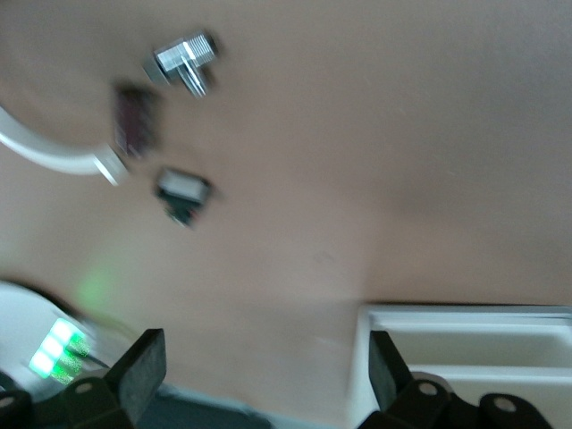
Could the gripper sweep through the whole right half of the photo and hit the metal fitting?
No
Which way, left or right, should you tell someone standing in front of the camera and facing it to turn so the metal fitting is straight ahead?
Right
Compared with panning left, does panning the camera right carry more or less chance of the dark block at (135, 120) blocking the middle of the view?
Less
